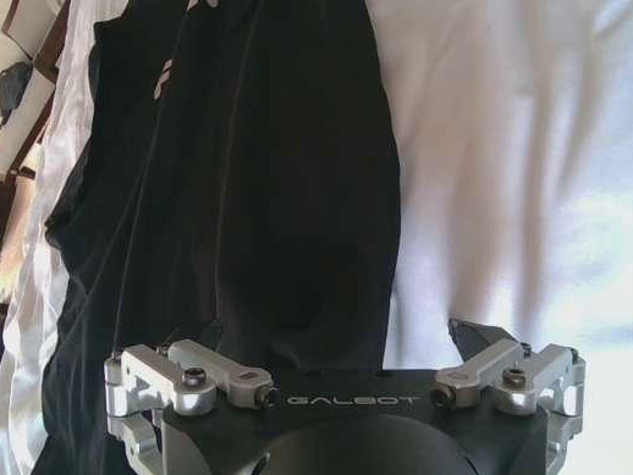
Q: If I drew a straight line from the surface at <128, 279> to the surface at <232, 138>, how long would it be?
A: About 14.9 centimetres.
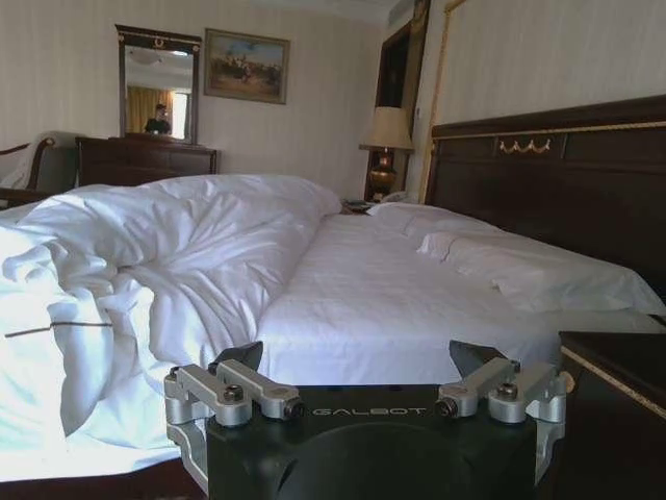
Q: If I drew a straight line from the surface at <127, 342> to the surface at <131, 154>, how long would it be?
A: About 331.5 centimetres.
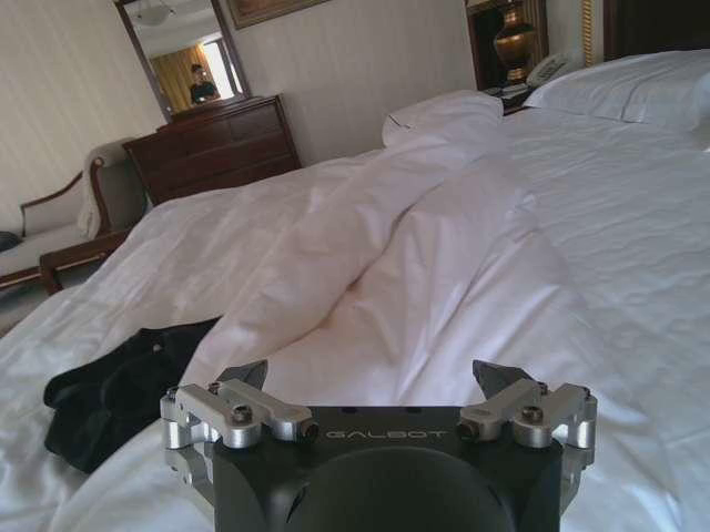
Q: If I drew a straight line from the surface at <245, 130> to the surface at <612, 125>, how long would it be?
A: About 239.6 centimetres.
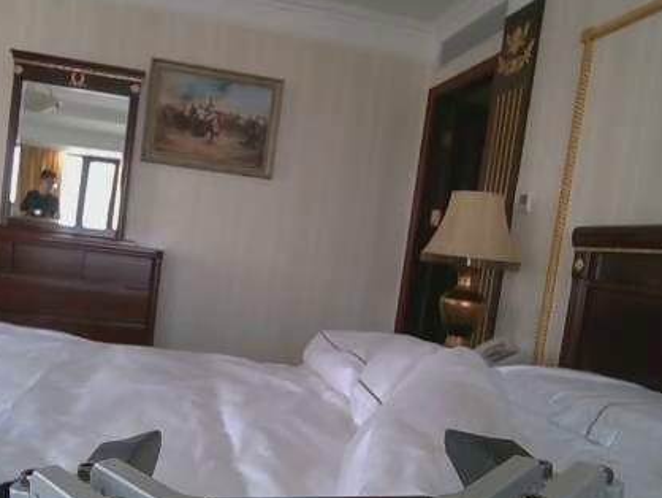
Q: If I drew a straight line from the surface at <502, 119> to the surface at <363, 286>, how long would it be?
A: About 137.6 centimetres.
